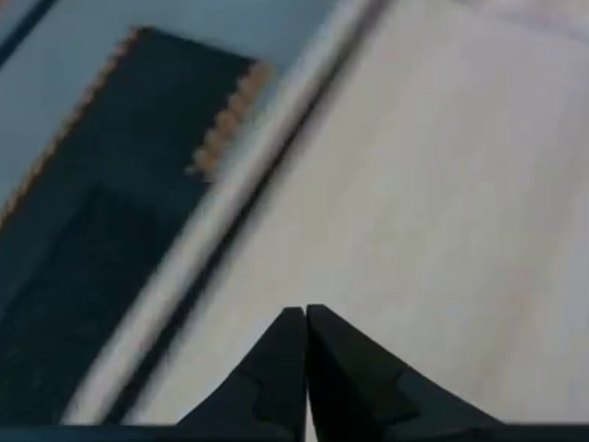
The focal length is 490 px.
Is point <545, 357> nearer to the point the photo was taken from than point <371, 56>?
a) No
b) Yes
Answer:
b
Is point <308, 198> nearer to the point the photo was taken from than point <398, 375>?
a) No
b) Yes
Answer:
a
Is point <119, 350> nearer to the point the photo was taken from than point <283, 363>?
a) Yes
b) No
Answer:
b
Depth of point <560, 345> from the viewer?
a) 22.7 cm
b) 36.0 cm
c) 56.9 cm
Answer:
a
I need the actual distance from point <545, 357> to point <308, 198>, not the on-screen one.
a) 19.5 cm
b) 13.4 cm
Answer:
b
